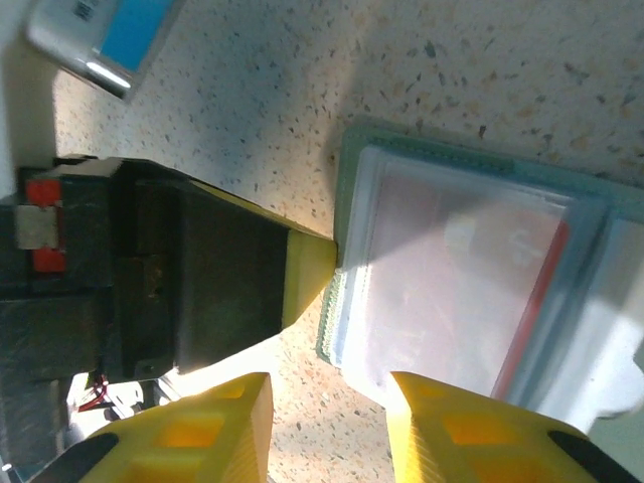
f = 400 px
<question>Exercise: find the lateral displacement from the fingertips to the red card at (453,292). Roughly is fine.</question>
<answer>right 4 cm</answer>
<question>From the fingertips, how far forward (along the gripper axis) is the red card at (453,292)? Roughly is fine.</question>
<answer>4 cm</answer>
